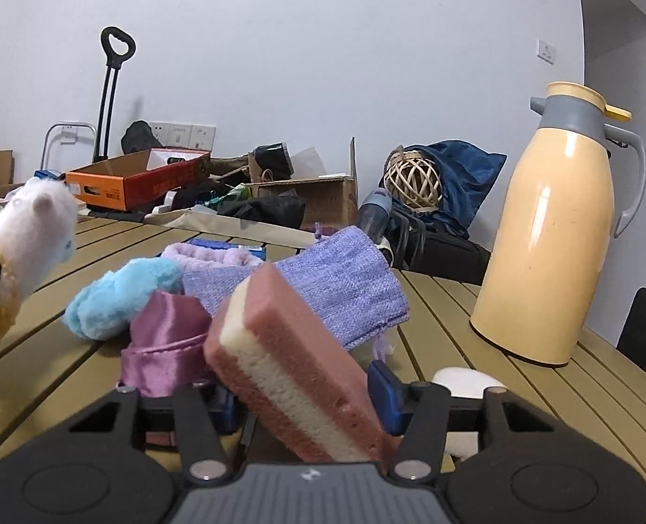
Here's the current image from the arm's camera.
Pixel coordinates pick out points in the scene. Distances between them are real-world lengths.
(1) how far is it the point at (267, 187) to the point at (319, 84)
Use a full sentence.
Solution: The point at (319, 84) lies at a distance from the point at (267, 187) of about 55.1 cm.
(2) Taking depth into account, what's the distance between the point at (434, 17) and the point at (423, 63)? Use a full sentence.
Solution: The distance of the point at (434, 17) from the point at (423, 63) is about 22.5 cm.
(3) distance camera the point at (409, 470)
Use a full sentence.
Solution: As far as I can tell, the point at (409, 470) is 5.4 cm from the camera.
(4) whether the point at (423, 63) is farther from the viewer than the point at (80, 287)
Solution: Yes.
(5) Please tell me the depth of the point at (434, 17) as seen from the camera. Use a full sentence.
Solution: The distance between the lens and the point at (434, 17) is 102.8 cm.
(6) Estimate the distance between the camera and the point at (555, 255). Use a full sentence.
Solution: The point at (555, 255) appears at a camera distance of 29.7 cm.
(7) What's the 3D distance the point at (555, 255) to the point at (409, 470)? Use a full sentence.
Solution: Going straight from the point at (555, 255) to the point at (409, 470) covers 33.2 cm.
